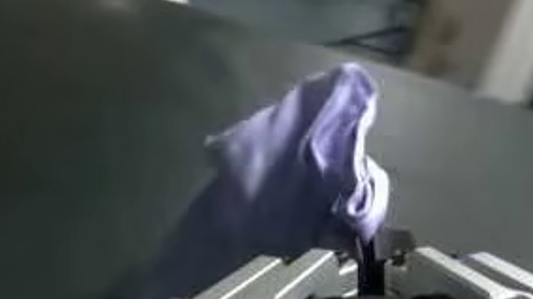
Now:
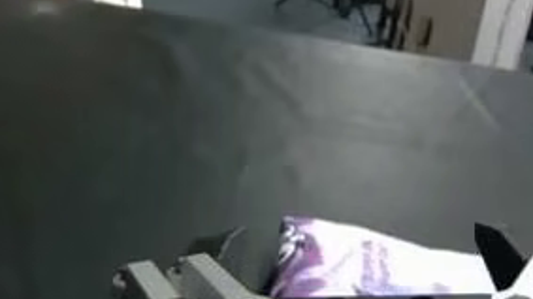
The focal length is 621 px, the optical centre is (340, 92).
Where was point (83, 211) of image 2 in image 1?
[160, 226]
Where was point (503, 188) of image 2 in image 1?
[516, 238]
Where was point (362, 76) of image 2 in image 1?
[397, 104]
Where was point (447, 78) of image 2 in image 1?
[473, 113]
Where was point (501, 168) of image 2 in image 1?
[515, 216]
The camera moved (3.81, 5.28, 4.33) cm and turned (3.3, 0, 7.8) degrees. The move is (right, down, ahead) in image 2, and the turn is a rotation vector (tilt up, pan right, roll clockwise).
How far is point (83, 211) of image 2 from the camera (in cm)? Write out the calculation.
Same point in image 1: (160, 226)
Lens distortion: small
Without the rotation = (160, 226) rotated by (-3.3, 0, -7.8) degrees = (180, 288)
Disparity in x = 180 - 83 = 97 px
Pixels from centre = 180 - 340 = -160 px
Depth = (focal length · move right - pixels from centre · move ahead) / disparity = (621 · 3.81 - (-160) · 4.33) / 97 = (2366.01 - (-692.8)) / 97 = 3058.81 / 97 = 31.5 cm
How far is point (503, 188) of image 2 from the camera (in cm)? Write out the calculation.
Same point in image 1: (516, 238)
Lens distortion: small
Without the rotation = (516, 238) rotated by (-3.3, 0, -7.8) degrees = (539, 250)
Disparity in y = 250 - 188 = 62 px
Pixels from centre = 250 - 92 = 158 px
Depth = (focal length · move down - pixels from centre · move ahead) / disparity = (621 · 5.28 - 158 · 4.33) / 62 = (3278.88 - 684.14) / 62 = 2594.74 / 62 = 41.9 cm
